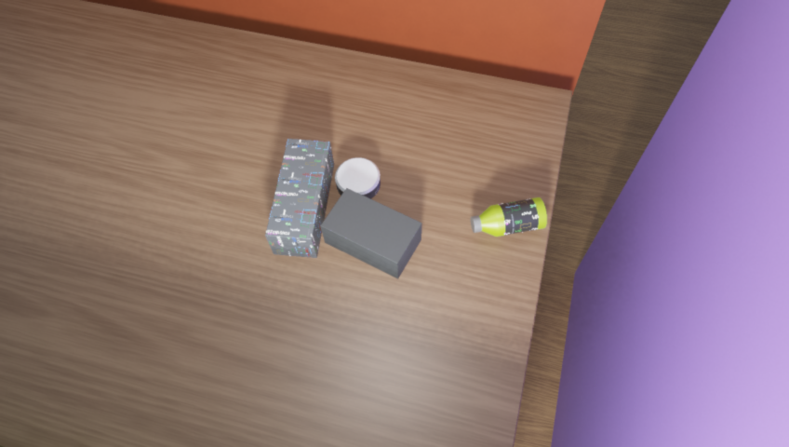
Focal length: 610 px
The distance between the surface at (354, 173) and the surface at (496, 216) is 27.8 cm.
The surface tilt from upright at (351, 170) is 90°.
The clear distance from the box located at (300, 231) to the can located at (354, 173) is 1.2 cm.
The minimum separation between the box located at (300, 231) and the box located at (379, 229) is 0.9 cm.
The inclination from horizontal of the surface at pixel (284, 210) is 0°.
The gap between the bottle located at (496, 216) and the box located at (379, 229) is 9.3 cm.
